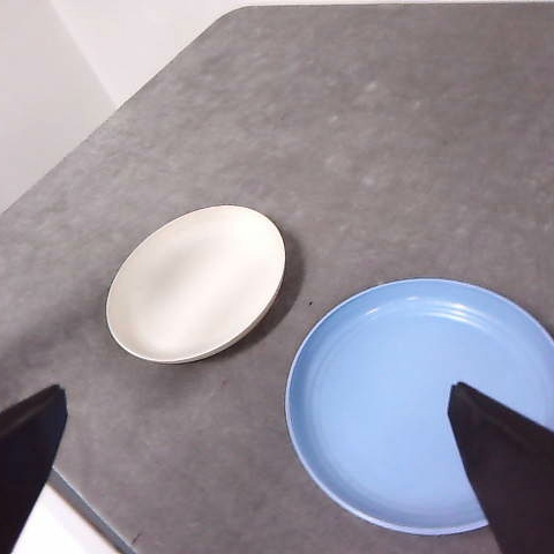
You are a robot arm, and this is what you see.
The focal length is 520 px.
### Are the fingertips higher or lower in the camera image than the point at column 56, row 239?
lower

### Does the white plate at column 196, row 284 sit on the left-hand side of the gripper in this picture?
yep

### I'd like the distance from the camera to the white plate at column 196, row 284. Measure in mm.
558 millimeters

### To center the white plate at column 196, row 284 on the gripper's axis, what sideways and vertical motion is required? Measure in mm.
65 millimeters left, 139 millimeters down

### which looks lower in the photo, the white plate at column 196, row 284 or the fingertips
the fingertips

